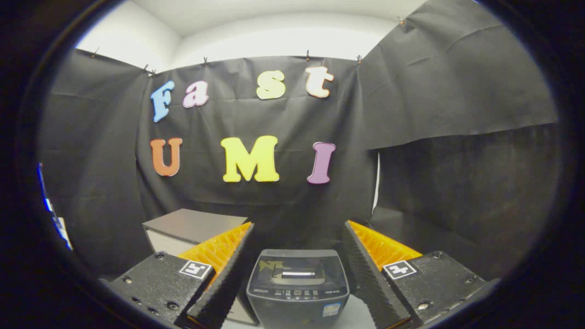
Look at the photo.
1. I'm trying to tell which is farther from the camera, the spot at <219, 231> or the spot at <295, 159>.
the spot at <295, 159>
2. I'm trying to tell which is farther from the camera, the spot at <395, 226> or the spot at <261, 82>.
the spot at <261, 82>
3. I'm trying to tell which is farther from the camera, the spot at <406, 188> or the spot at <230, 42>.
the spot at <230, 42>
